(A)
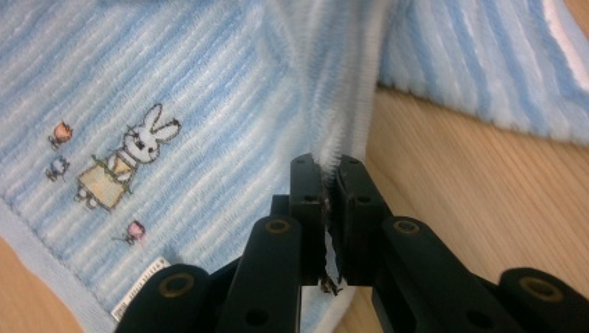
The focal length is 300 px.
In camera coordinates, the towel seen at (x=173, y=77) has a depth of 5.8 inches.
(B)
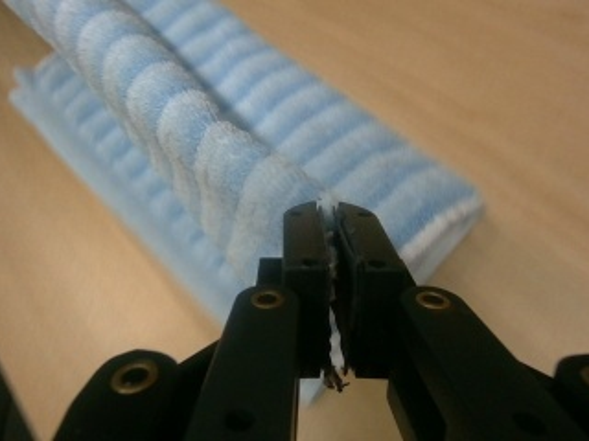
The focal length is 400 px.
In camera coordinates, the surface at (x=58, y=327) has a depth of 7.6 inches.
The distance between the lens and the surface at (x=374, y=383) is 6.6 inches.
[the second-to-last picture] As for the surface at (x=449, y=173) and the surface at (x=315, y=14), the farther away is the surface at (x=449, y=173).
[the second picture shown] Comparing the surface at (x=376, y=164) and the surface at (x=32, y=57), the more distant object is the surface at (x=32, y=57).
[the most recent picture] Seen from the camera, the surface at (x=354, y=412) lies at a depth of 6.5 inches.
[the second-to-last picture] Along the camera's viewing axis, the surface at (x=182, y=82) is 5.8 inches out.
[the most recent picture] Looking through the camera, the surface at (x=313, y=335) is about 3.1 inches away.
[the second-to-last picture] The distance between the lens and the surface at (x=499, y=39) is 5.5 inches.
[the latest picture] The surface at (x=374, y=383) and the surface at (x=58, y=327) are 6.0 inches apart.
